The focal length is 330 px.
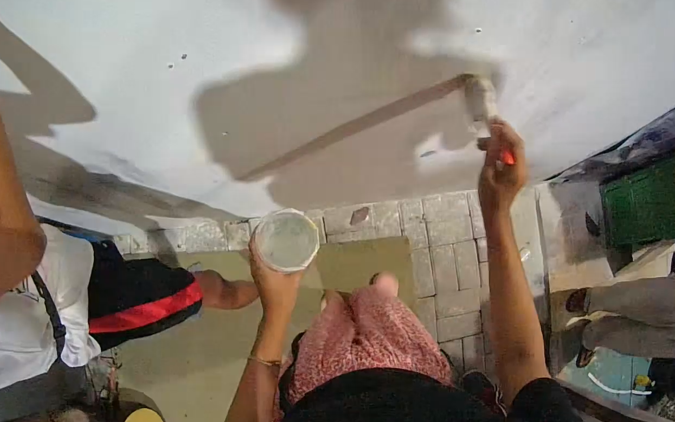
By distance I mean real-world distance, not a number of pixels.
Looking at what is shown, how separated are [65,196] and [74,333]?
804 mm

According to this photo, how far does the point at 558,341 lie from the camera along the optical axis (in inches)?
55.51

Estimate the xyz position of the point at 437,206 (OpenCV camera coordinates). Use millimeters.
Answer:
(437, -18, 1420)

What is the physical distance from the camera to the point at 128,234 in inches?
56.54

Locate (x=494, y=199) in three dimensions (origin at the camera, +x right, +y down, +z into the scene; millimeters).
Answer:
(210, -15, 411)

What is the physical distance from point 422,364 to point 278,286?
0.251 metres

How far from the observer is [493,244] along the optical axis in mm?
430

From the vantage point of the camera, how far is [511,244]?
40.8 cm

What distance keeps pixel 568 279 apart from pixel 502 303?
1491 millimetres

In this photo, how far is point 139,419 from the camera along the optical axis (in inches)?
43.07

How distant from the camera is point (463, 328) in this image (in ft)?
4.438

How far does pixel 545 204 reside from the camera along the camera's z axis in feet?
4.957

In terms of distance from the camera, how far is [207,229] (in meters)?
1.428

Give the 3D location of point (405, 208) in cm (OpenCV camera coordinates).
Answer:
(29.2, -0.8, 141.2)

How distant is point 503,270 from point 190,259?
4.514ft

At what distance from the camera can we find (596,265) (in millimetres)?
1464
